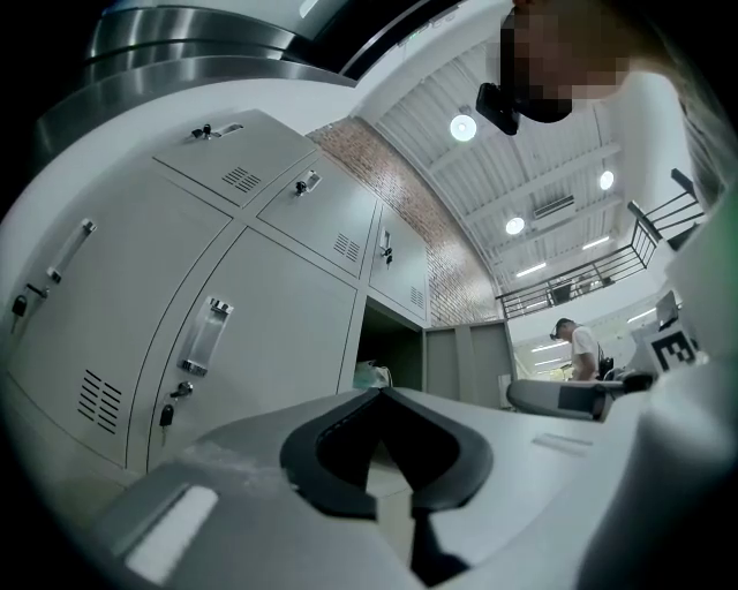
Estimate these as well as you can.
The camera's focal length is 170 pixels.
Q: What distance separates point (438, 226) from point (490, 270)?
A) 1.77m
B) 6.40m
C) 3.37m
D) 0.93m
A: C
Q: Point (496, 354) is how far from point (517, 254)?
A) 8.44m
B) 19.47m
C) 12.82m
D) 5.55m
A: D
Q: depth from camera for point (340, 297)
A) 0.36m
B) 0.21m
A: A
Q: What's the camera's distance to point (490, 270)?
A) 1.62m
B) 2.74m
C) 4.63m
A: C
Q: Point (496, 354) closer than 0.3m to the lens?
A) No
B) Yes
A: A
Q: Which lies at a shorter distance from the camera: point (461, 280) or point (517, 254)?
A) point (461, 280)
B) point (517, 254)
A: A
Q: Tell me the distance from the viewpoint to point (438, 226).
A) 2.45m
B) 1.03m
C) 1.59m
A: A
